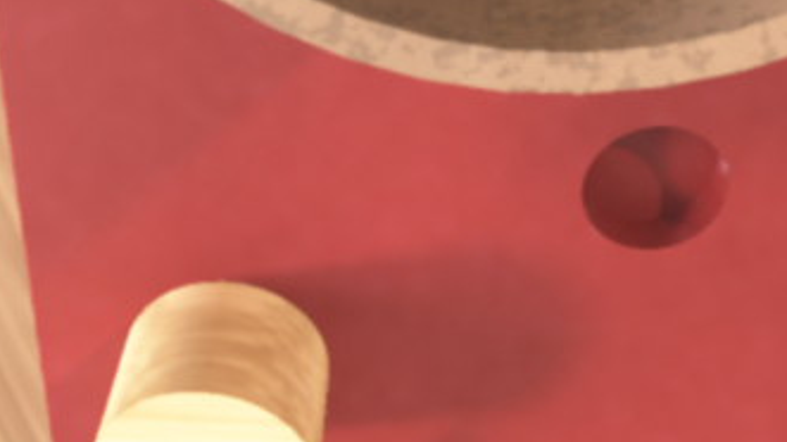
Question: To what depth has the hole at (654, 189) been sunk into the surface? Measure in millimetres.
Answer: Approx. 8 mm.

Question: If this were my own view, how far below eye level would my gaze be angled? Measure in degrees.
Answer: Approx. 57°.

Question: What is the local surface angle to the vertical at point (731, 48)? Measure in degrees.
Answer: Approx. 90°.

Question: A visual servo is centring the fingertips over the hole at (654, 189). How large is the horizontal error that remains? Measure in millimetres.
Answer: Approx. 35 mm.

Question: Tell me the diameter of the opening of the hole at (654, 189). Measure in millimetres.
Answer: Approx. 20 mm.

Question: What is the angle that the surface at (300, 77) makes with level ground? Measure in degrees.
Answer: Approx. 0°.

